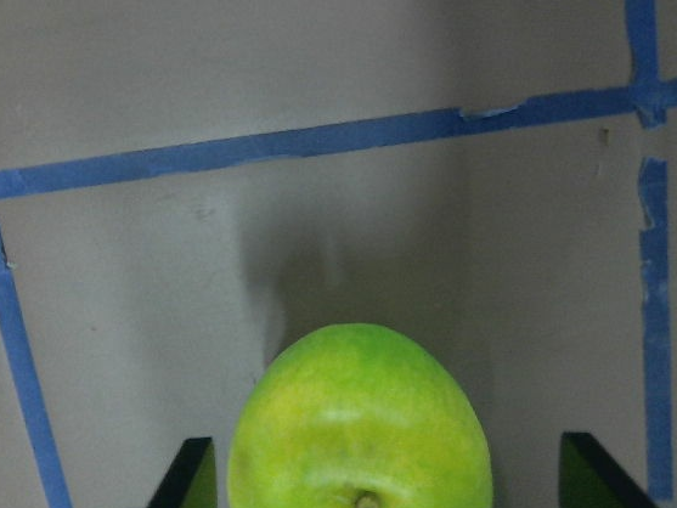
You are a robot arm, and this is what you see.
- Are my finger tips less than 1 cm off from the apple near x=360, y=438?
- No
